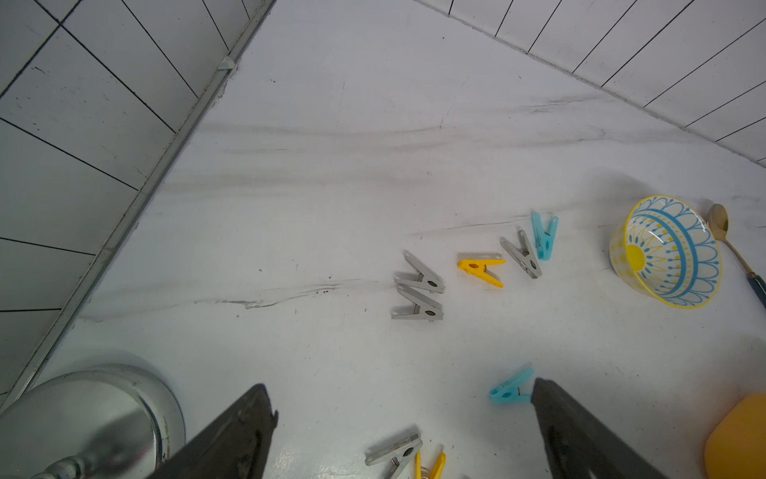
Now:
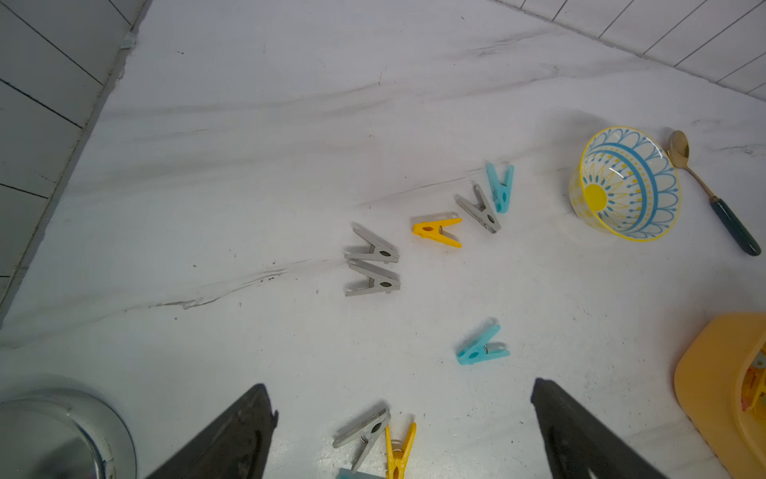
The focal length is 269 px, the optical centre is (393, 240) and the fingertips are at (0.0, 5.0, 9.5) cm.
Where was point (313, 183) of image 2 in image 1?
[372, 209]
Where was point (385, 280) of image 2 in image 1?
[430, 308]
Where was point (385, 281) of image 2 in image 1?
[429, 309]
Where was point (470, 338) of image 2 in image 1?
[504, 378]
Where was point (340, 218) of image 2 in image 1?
[393, 244]
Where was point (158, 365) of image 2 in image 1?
[216, 357]
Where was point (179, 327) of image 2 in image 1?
[239, 325]
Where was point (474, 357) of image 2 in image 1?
[507, 396]
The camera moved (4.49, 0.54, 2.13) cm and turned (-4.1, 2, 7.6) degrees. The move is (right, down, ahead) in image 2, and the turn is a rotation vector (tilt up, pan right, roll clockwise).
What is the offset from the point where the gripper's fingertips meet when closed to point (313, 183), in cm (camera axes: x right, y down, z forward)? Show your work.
Same point in image 1: (372, 209)
Lens distortion: small
Without the rotation = (372, 209) rotated by (4.1, -2, -7.6) degrees = (357, 193)
Parallax in x = 357 - 313 = 44 px
Pixels from centre = 357 - 393 = -36 px
Depth = (focal length × move right - pixels from centre × move ahead) / parallax = (269 × 4.49 - (-36) × 2.13) / 44 = (1207.81 - (-76.68)) / 44 = 1284.49 / 44 = 29.2 cm
Right of the camera ≈ -8.7 cm
Down from the camera ≈ -5.7 cm
Offset = (right, down, depth) - fingertips = (-8.7, -5.7, 29.2) - (0.0, 5.0, 9.5) = (-8.7, -10.7, 19.7) cm
Between the fingers? no
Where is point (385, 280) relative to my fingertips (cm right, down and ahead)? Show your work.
Same point in image 1: (430, 308)
Lens distortion: small
Without the rotation = (430, 308) rotated by (4.1, -2, -7.6) degrees = (427, 283)
Parallax in x = 427 - 385 = 42 px
Pixels from centre = 427 - 393 = 34 px
Depth = (focal length × move right - pixels from centre × move ahead) / parallax = (269 × 4.49 - 34 × 2.13) / 42 = (1207.81 - 72.42) / 42 = 1135.39 / 42 = 27.0 cm
Right of the camera ≈ -0.7 cm
Down from the camera ≈ 3.8 cm
Offset = (right, down, depth) - fingertips = (-0.7, 3.8, 27.0) - (0.0, 5.0, 9.5) = (-0.7, -1.2, 17.5) cm
Between the fingers? no
